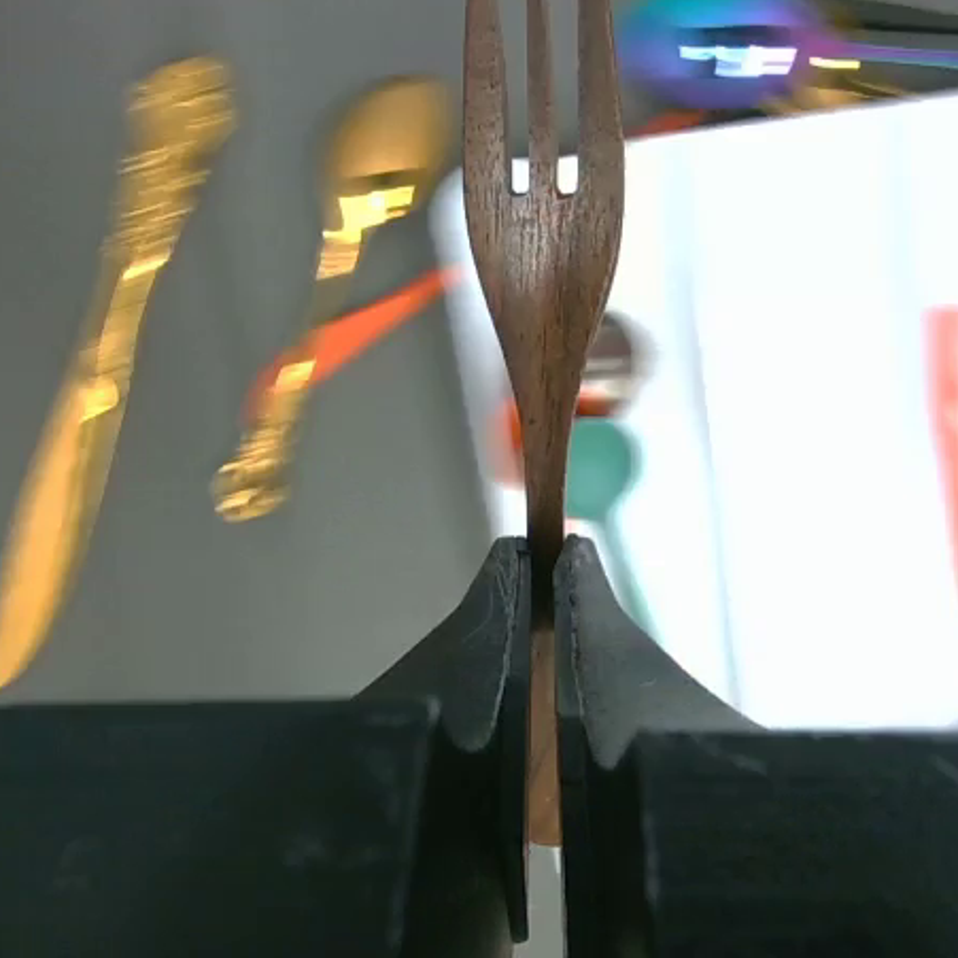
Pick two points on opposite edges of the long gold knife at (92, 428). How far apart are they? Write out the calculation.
Real size ≈ 21.8 cm
Edge pixels: (25, 667), (197, 58)
Apparent size = √((197 − 25)² + (667 − 58)²) = 633 px
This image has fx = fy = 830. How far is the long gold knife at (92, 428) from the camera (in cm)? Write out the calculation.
Distance = focal length × real size ÷ apparent size = 830 × 21.8 ÷ 633 = 28.6 cm
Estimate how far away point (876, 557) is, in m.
0.340
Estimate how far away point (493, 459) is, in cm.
30.8
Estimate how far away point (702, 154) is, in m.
0.290
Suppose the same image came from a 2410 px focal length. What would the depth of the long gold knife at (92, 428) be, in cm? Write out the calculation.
Distance = focal length × real size ÷ apparent size = 2410 × 21.8 ÷ 633 = 83.0 cm
